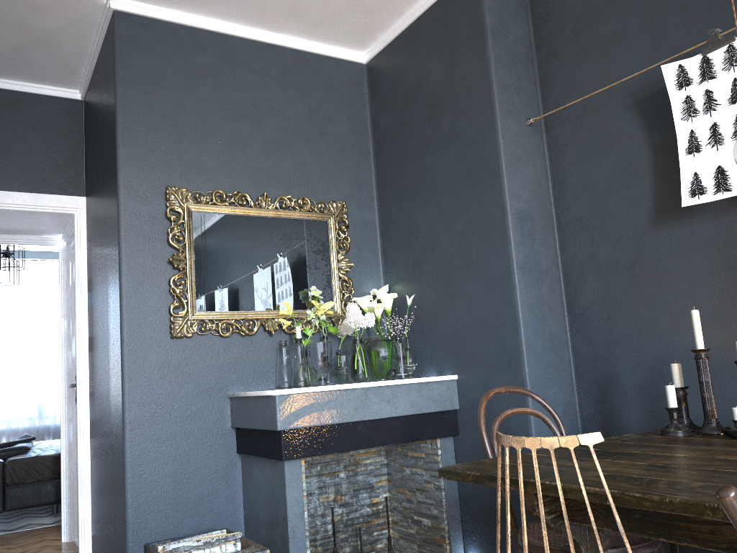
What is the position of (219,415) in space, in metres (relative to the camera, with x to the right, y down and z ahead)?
(-0.75, 0.65, 3.20)

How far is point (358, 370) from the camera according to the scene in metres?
3.28

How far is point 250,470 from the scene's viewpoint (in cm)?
310

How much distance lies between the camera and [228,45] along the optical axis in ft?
11.7

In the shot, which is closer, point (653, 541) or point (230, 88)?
point (653, 541)

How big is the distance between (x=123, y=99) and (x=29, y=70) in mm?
1143

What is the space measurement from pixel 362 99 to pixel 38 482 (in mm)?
4069

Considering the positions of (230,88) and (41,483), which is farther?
(41,483)

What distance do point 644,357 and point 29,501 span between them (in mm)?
4859

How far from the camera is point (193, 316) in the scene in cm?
318

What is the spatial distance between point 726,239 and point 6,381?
7.84 meters

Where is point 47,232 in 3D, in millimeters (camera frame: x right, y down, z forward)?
(-2356, -400, 4688)

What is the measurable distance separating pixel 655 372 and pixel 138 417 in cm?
231

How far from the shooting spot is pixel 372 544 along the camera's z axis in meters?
3.47

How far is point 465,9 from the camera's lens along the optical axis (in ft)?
10.5

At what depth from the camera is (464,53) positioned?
320 centimetres

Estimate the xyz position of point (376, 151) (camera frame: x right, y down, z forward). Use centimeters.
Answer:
(5, -83, 392)

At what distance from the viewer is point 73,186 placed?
4101 millimetres

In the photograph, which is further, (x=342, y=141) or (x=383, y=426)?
(x=342, y=141)

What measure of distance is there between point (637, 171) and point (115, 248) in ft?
8.05

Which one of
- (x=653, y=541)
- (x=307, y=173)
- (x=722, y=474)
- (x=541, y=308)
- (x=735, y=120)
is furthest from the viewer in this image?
(x=307, y=173)

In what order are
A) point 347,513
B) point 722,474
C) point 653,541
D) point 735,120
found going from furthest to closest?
point 347,513, point 735,120, point 653,541, point 722,474

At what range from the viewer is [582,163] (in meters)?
2.94
